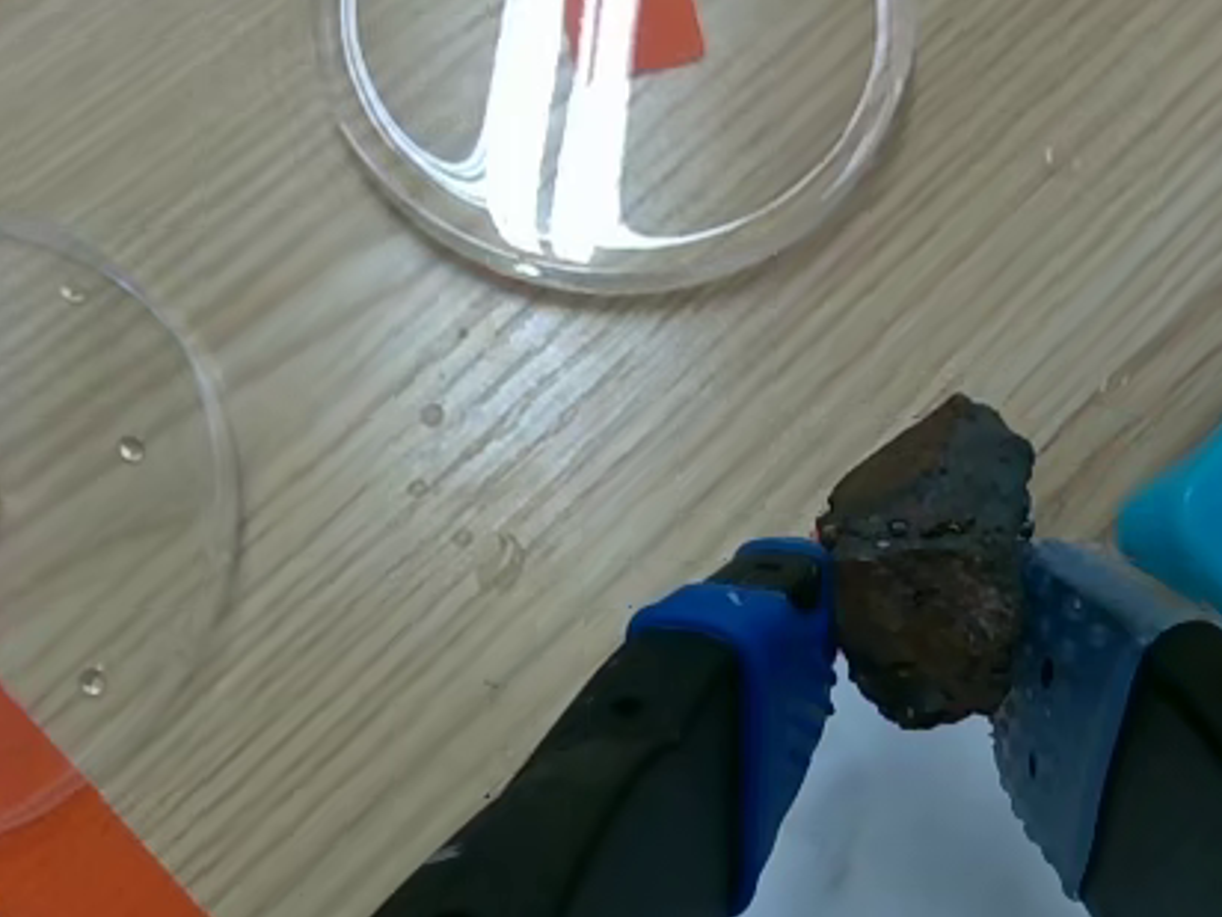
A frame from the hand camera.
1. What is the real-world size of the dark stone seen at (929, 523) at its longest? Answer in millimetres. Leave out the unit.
34
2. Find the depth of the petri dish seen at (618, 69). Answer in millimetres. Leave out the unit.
181
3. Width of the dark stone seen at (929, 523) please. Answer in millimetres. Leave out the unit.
19
